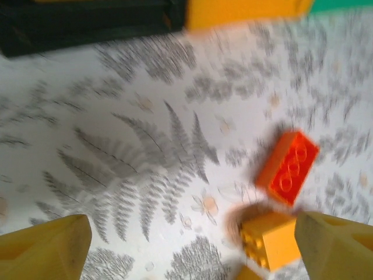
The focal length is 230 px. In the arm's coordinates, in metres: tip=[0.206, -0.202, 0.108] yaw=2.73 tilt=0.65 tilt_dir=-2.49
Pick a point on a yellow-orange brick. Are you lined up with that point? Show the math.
Yellow-orange brick: at (271, 239)
Going straight down, the gripper lands at: (151, 194)
Gap right in the image ≈ 0.090 m
Gap up in the image ≈ -0.037 m
Image right, in the arm's axes = (cos(yaw), sin(yaw)) = (cos(2.73), sin(2.73)) = (-0.916, 0.400)
Image up, in the arm's axes = (-sin(yaw), cos(yaw)) = (-0.400, -0.916)
Move = gap right × image right + gap up × image up = 0.090 × (-0.916, 0.400) + (-0.037) × (-0.400, -0.916) = (-0.068, 0.070) m
New position = tip + move = (0.206, -0.202) + (-0.068, 0.070) = (0.138, -0.132) m
Distance to move = √((-0.068)² + 0.070²) = 0.098 m
Lined up (within 0.02 m)? 0.098 ≥ 0.02, so no
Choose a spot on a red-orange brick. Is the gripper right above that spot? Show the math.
Red-orange brick: at (288, 166)
Going straight down, the gripper lands at: (151, 194)
Gap right in the image ≈ 0.119 m
Gap up in the image ≈ 0.020 m
Image right, in the arm's axes = (cos(yaw), sin(yaw)) = (cos(2.73), sin(2.73)) = (-0.916, 0.400)
Image up, in the arm's axes = (-sin(yaw), cos(yaw)) = (-0.400, -0.916)
Move = gap right × image right + gap up × image up = 0.119 × (-0.916, 0.400) + 0.020 × (-0.400, -0.916) = (-0.117, 0.029) m
New position = tip + move = (0.206, -0.202) + (-0.117, 0.029) = (0.089, -0.173) m
Distance to move = √((-0.117)² + 0.029²) = 0.121 m
Lined up (within 0.02 m)? 0.121 ≥ 0.02, so no
